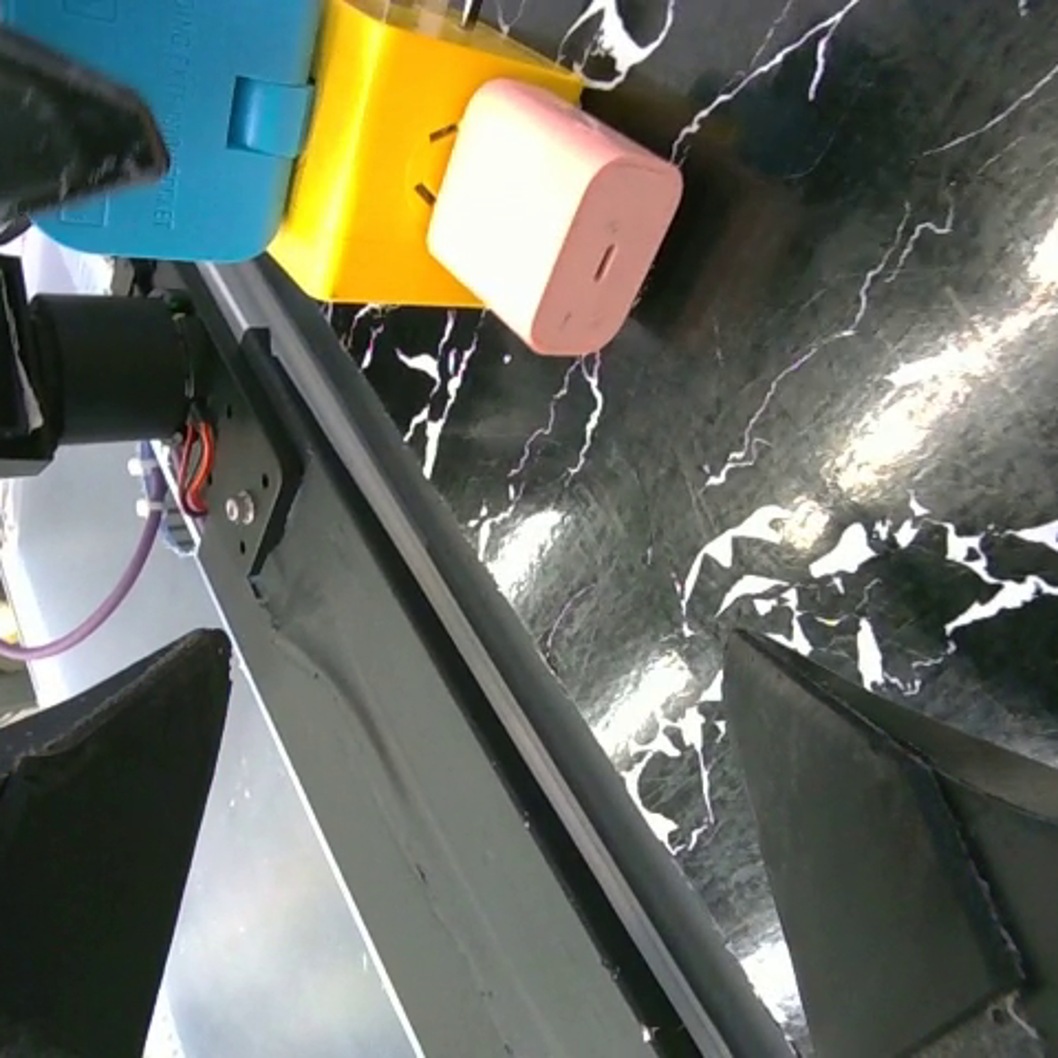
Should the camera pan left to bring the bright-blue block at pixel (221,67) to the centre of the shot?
yes
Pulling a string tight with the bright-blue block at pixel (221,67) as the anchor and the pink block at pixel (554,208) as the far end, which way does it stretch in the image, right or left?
right
